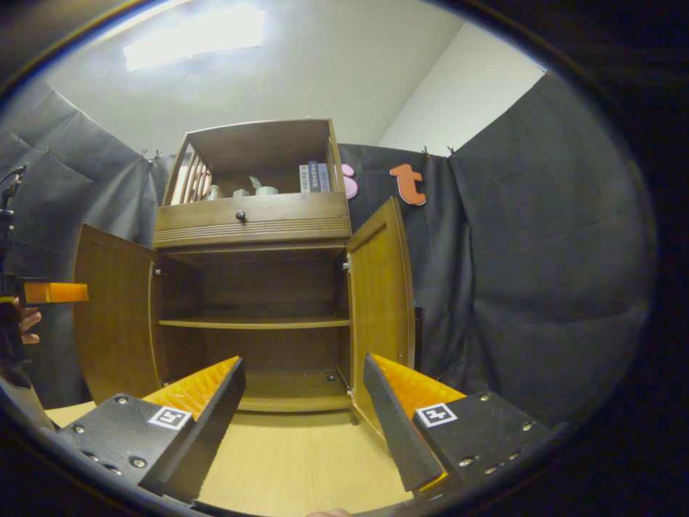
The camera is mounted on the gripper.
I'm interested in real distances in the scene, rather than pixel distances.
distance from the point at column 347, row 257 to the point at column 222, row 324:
0.379 m.
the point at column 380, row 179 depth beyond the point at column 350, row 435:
0.655 m.
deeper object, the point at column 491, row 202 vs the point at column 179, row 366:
The point at column 491, row 202.
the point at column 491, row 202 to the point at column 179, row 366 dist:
1.480 m.
